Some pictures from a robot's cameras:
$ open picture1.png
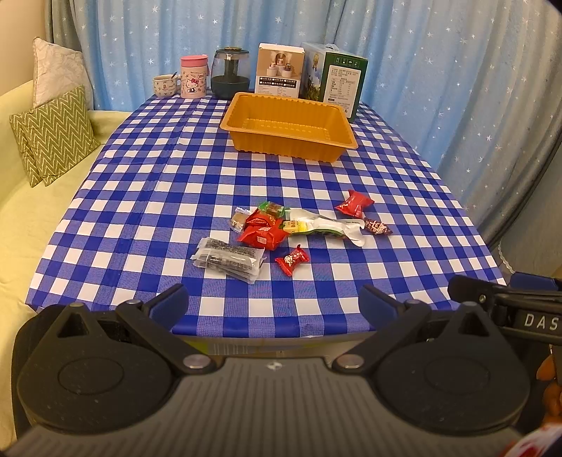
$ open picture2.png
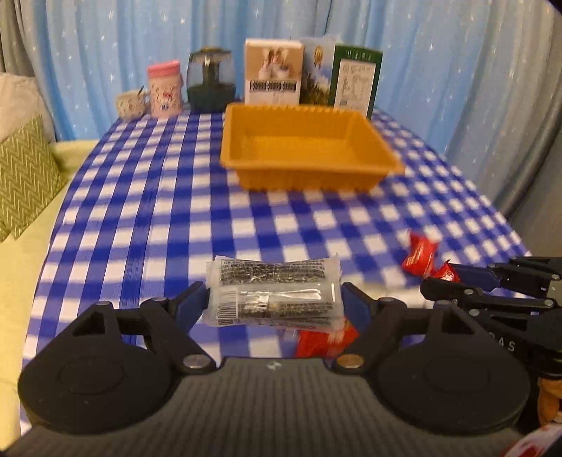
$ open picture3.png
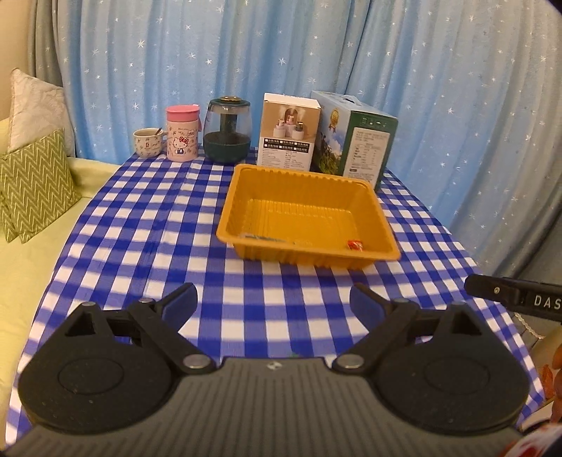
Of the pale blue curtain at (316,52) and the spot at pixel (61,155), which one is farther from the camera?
The spot at pixel (61,155).
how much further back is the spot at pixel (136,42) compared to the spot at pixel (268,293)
Roughly 35.2 centimeters.
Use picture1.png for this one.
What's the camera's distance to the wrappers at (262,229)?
Roughly 34.7 centimeters.
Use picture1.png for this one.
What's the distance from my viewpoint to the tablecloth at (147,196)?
Roughly 40.2 centimeters.
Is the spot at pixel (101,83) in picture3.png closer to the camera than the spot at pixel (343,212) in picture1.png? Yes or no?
No.
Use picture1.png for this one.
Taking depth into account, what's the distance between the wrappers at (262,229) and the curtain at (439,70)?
Roughly 99.4 centimeters.
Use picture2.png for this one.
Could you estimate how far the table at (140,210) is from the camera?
Roughly 34.1 centimeters.
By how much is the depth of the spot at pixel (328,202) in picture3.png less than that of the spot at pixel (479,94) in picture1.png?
22.7 centimeters.
